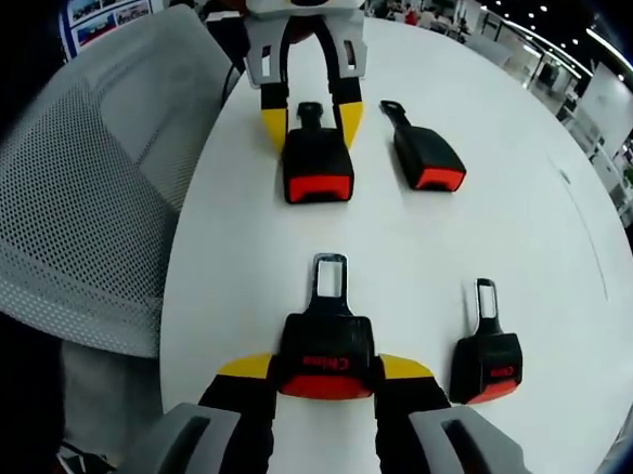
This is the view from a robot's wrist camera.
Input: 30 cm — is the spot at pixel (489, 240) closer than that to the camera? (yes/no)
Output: yes
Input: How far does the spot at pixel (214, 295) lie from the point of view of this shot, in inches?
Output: Close to 5.7 in.
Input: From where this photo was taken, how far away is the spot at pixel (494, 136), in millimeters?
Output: Around 256 mm.
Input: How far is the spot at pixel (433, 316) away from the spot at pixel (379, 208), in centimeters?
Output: Straight line: 9.3 cm.
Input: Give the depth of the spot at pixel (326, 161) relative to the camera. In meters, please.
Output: Somewhere near 0.162 m.
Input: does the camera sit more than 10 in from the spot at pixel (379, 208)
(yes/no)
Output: no
